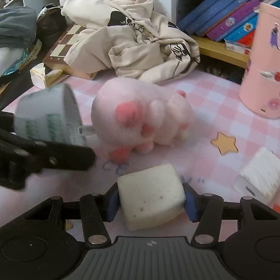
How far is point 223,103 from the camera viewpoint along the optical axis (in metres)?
0.254

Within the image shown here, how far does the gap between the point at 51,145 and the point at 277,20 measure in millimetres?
266

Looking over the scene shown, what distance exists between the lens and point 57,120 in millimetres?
123

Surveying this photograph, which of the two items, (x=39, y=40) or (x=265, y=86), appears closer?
(x=265, y=86)

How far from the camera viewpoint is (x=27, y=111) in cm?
12.3

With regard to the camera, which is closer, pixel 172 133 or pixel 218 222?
pixel 218 222

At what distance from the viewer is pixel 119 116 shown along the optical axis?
0.143 meters

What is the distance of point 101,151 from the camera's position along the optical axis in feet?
0.684

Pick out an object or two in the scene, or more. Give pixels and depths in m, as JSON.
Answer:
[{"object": "pink plush toy", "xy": [141, 117], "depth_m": 0.149}, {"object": "white charger", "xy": [262, 173], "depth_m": 0.144}, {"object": "white eraser block", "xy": [150, 196], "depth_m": 0.121}]

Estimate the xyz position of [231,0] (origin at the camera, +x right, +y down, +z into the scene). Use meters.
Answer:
(0.181, -0.289, 0.252)

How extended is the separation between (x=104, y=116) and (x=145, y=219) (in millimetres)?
91

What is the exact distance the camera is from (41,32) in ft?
1.153

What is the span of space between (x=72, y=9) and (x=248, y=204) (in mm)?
370

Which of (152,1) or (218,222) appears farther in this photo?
(152,1)

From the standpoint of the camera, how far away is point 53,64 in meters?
0.326

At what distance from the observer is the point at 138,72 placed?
29.7 centimetres

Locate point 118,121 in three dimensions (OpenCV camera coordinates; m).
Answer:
(-0.018, -0.015, 0.148)

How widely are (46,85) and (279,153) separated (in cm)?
40.7
